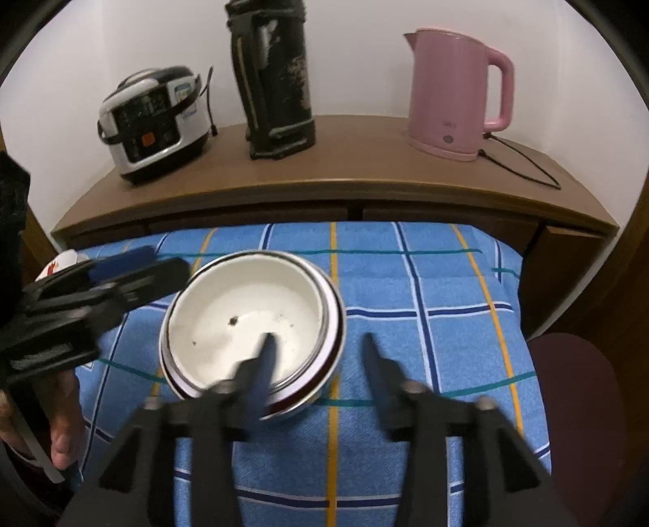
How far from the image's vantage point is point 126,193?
1.166 feet

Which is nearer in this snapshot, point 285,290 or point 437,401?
point 437,401

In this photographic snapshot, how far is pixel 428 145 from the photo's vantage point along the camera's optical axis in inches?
13.56

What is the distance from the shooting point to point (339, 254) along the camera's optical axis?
0.266 meters

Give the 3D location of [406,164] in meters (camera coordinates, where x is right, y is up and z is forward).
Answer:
(0.131, 0.164, 0.320)

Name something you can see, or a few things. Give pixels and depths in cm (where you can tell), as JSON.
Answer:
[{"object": "blue checked cloth", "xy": [426, 283], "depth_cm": 23.2}, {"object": "floral dish", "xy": [61, 261]}, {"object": "white bowl", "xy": [247, 312], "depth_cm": 17.6}, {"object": "wooden counter", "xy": [365, 161], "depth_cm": 32.7}]

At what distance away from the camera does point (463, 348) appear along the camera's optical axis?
18.5 centimetres

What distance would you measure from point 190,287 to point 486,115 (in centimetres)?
81.8

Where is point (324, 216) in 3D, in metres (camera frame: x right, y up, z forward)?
(0.011, 0.082, 0.329)

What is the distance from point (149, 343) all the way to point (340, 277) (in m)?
0.209

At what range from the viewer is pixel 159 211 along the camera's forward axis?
32.2 cm

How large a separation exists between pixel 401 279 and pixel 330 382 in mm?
123

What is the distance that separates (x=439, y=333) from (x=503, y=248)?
0.197 meters

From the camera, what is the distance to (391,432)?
0.209 feet

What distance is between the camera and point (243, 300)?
0.578 feet

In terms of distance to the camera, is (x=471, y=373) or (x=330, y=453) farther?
(x=471, y=373)

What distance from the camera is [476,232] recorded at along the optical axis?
11.26 inches

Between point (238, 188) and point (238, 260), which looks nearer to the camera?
point (238, 260)
